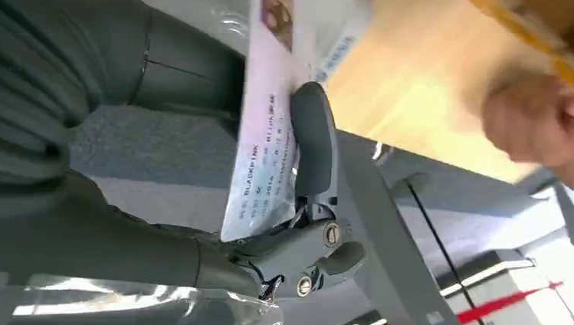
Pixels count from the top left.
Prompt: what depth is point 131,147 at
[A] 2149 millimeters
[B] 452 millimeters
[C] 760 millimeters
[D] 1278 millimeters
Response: D

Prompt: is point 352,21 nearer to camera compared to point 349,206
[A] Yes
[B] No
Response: A

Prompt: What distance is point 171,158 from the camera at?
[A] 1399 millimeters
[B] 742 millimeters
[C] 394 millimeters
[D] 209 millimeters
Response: A

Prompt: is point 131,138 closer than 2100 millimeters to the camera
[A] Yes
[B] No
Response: A

